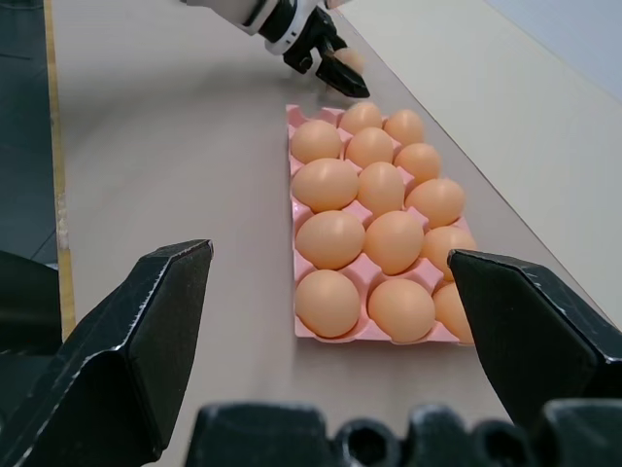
**Question:** Range to the spot at (x=620, y=275), in metres? Return JSON.
**Answer:** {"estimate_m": 0.348}

**Question:** Give the pixel coordinates of the carton. Return JSON.
**Answer:** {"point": [297, 219]}

**Question:** I wonder if the spot at (x=215, y=75) is further away from the camera than the spot at (x=155, y=106). Return JSON.
**Answer:** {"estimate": true}

